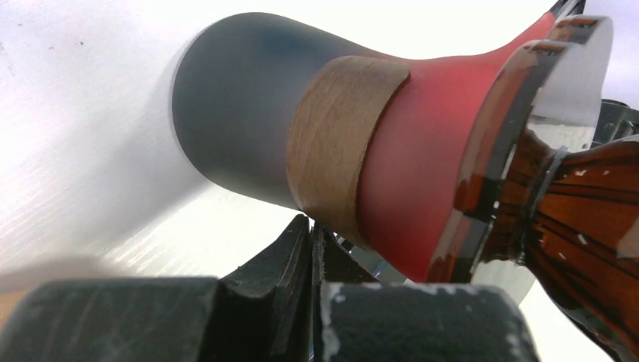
direct distance pixel <581, 276>–the wooden collar seen at <331, 142> (inches):
2.8
the wooden collar seen at <331, 142> camera range (inches):
3.9
real distance pixel <22, 75> to pixel <188, 96> (inches):
2.1
estimated depth of pixel <336, 168> (inches):
3.9
farther object (pixel <22, 75> | pixel <188, 96>):
pixel <188, 96>
closer one (pixel <581, 276>, pixel <163, 89>):
pixel <581, 276>
